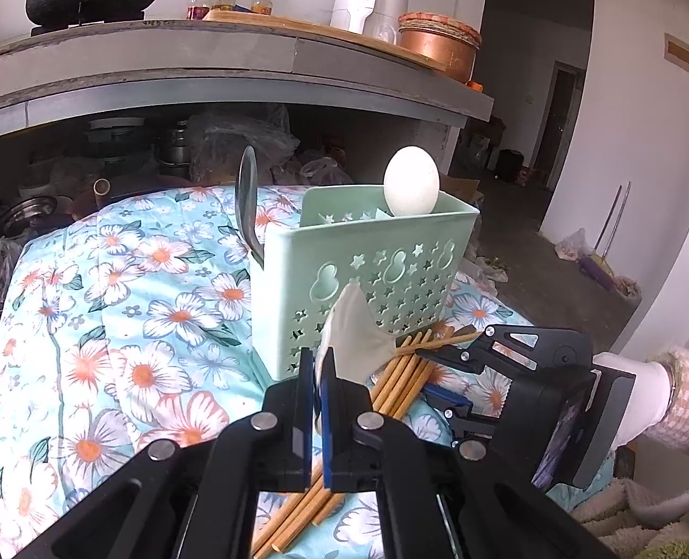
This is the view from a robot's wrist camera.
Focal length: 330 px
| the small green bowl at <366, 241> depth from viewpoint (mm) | not in view |
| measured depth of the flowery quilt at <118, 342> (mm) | 219 |
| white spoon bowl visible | true |
